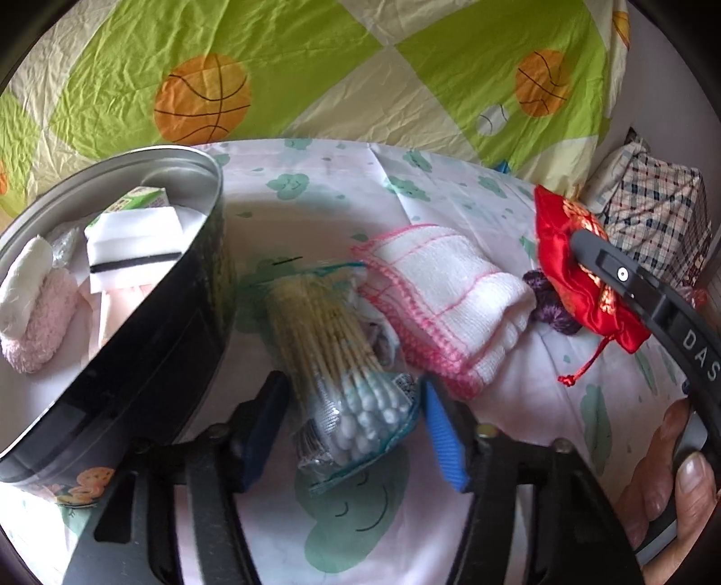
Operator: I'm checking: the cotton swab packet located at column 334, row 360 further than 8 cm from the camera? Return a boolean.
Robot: true
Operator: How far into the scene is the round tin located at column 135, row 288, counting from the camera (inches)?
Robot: 4.5 in from the camera.
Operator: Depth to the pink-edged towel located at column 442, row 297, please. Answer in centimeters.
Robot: Estimated at 14.6 cm.
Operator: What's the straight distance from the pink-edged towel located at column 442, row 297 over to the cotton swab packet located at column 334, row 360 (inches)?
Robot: Just about 2.8 in.
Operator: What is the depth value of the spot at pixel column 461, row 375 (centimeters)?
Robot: That's 12.8 cm.
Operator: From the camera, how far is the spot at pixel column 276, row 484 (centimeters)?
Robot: Roughly 9.5 cm.
